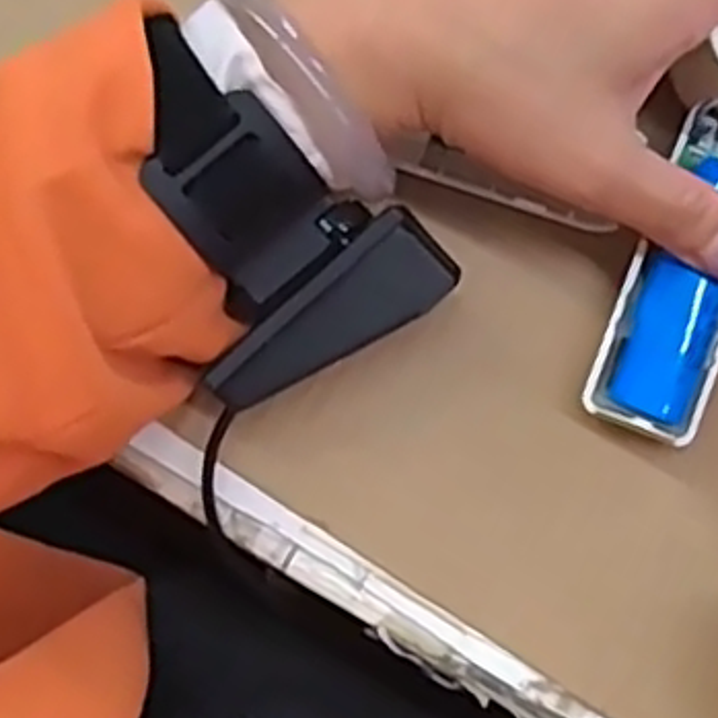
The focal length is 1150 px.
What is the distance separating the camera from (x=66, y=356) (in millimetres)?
278

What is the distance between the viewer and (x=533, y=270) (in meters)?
0.341

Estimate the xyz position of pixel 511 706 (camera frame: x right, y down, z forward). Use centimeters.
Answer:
(4.3, 9.6, 33.2)

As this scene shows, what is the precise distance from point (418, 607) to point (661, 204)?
0.441 ft

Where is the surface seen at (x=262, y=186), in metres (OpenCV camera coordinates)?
(-0.024, -0.043, 0.282)

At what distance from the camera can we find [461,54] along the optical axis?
268 millimetres

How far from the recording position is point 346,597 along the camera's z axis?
1.108 feet

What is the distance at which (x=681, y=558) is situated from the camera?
1.096 ft

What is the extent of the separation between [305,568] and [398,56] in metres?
0.151

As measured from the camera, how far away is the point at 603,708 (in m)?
0.335

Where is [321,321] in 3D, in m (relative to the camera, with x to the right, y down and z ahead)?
(-0.010, -0.010, 0.305)

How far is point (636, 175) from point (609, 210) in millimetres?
11

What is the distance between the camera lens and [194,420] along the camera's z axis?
0.339 m

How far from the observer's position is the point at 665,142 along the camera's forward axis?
0.328m

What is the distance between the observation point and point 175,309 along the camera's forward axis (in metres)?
0.288
